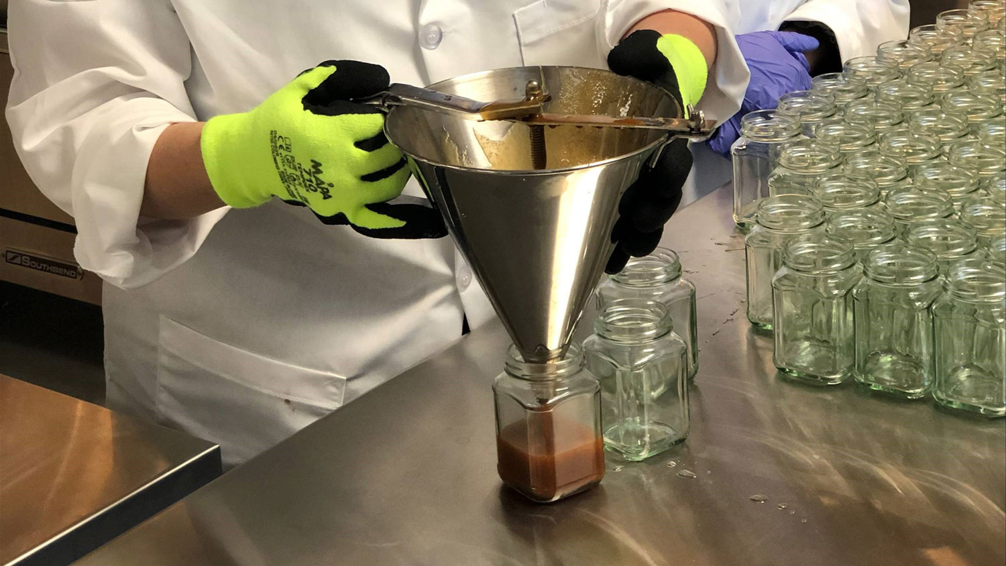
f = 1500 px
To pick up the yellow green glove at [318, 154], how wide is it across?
10 cm
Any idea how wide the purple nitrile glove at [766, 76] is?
8 cm
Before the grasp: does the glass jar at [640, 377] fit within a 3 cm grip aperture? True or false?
false
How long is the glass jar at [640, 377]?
11 cm
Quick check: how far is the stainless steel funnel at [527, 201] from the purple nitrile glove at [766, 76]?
69 cm
